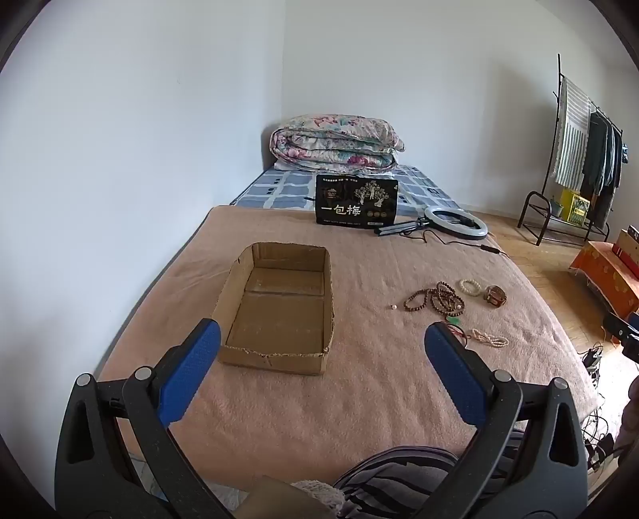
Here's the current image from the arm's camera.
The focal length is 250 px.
**For this image, is the camera closer to point [499, 143] or not, when compared with point [262, 371]?**
No

**Can you tell how far point [191, 270] is from the camera, in centimeters?**
Approximately 50.5 centimeters

**How far from the camera would you say point [194, 218] is, in centimeters?**
Approximately 65.5 centimeters

